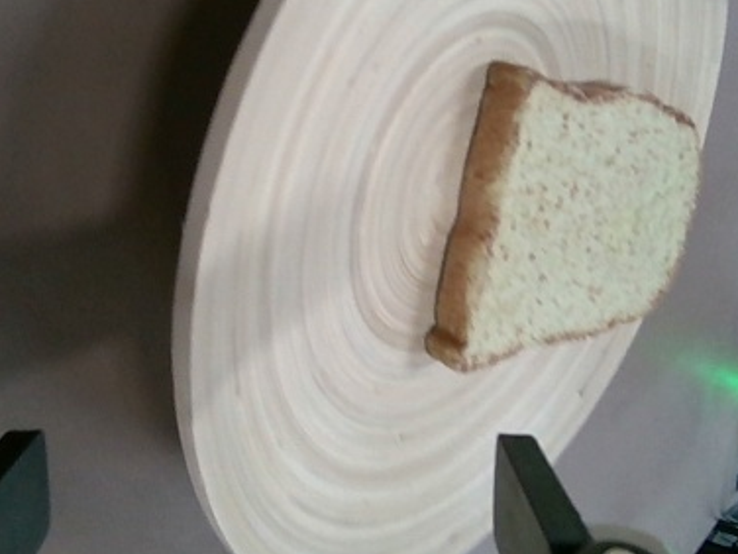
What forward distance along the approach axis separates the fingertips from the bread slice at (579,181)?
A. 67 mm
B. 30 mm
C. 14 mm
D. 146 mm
D. 146 mm
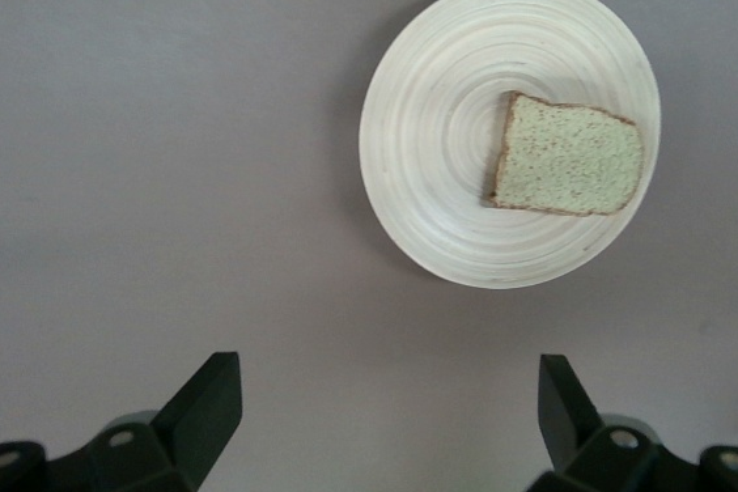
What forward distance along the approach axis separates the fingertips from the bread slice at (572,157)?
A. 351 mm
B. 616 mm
A. 351 mm
